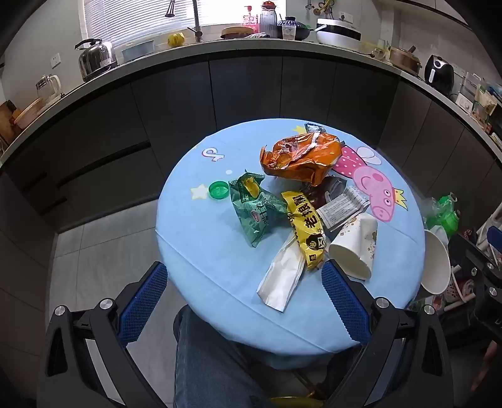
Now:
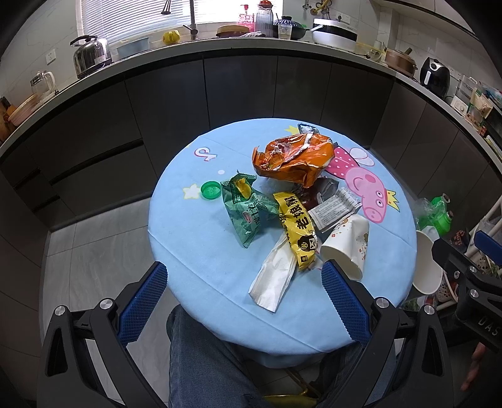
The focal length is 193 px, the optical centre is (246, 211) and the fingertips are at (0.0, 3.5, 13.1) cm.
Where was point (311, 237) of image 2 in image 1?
[320, 236]
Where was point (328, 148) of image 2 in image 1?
[335, 147]
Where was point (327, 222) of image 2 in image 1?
[336, 221]
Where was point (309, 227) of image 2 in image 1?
[317, 226]
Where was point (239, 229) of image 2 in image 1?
[247, 229]
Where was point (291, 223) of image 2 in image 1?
[300, 222]
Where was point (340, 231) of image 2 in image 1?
[348, 230]
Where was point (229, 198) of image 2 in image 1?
[237, 198]
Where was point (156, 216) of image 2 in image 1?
[163, 217]
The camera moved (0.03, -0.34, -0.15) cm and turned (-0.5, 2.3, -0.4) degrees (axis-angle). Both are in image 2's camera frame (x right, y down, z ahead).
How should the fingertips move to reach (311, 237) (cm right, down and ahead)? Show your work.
Match in image 1: (320, 236)
Lens distortion: small
Corrected for the turn = (320, 236) rotated by (0.5, -2.3, 0.4) degrees = (311, 234)
Shift in y = 234 - 237 = -3 px, too small to triangulate
Depth by eye ≈ 24.6 cm
Right of the camera ≈ 8.7 cm
Down from the camera ≈ 3.5 cm
From the fingertips = (right, down, depth) - fingertips = (8.7, 3.5, 24.6) - (0.0, 3.5, 13.1) = (8.7, 0.0, 11.5) cm
Between the fingers? no
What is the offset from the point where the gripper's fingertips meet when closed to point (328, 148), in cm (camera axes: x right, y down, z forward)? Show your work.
Match in image 1: (335, 147)
Lens distortion: too large to triangulate
Depth by eye ≈ 28.3 cm
Right of the camera ≈ 13.3 cm
Down from the camera ≈ -10.2 cm
From the fingertips = (right, down, depth) - fingertips = (13.3, -10.2, 28.3) - (0.0, 3.5, 13.1) = (13.3, -13.7, 15.2) cm
Between the fingers? no
